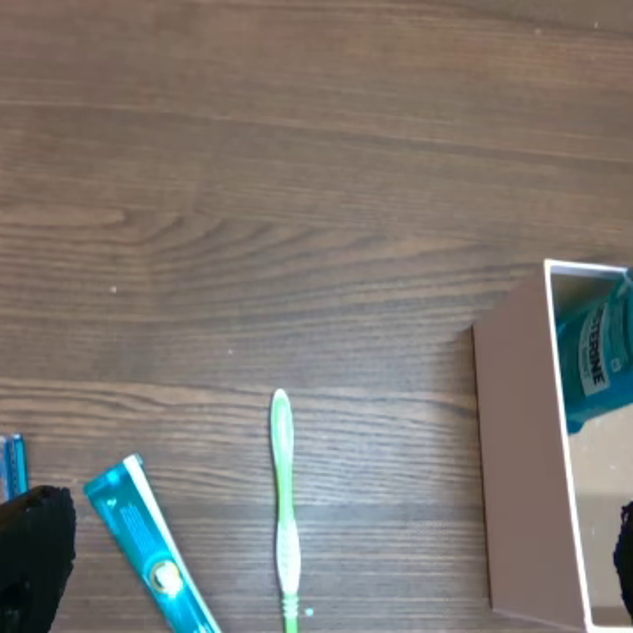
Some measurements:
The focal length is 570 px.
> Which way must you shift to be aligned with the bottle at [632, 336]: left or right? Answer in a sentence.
Relative to my fingers, the bottle at [632, 336] is on my right.
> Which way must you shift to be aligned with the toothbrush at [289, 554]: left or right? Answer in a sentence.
Relative to my fingers, the toothbrush at [289, 554] is on my left.
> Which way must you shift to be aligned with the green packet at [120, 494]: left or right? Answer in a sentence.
Relative to my fingers, the green packet at [120, 494] is on my left.
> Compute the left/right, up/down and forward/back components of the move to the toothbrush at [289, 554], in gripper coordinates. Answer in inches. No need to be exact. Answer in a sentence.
The fingertips will meet the toothbrush at [289, 554] after a gripper-frame move of 1 inch to the left, 8 inches down and 6 inches forward.
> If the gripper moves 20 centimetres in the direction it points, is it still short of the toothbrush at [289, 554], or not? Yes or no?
no
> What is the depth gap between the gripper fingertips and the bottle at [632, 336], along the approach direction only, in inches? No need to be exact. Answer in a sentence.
In the pointing direction, the distance still to close between the jaws and the bottle at [632, 336] is 7 inches.
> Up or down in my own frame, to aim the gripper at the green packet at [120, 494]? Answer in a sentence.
For pointing at the green packet at [120, 494], the required vertical shift in the gripper frame is down.
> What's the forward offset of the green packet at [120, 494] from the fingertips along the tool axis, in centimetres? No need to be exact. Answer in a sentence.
Projected onto the approach axis, the distance from the fingertips to the green packet at [120, 494] comes to 17 centimetres.
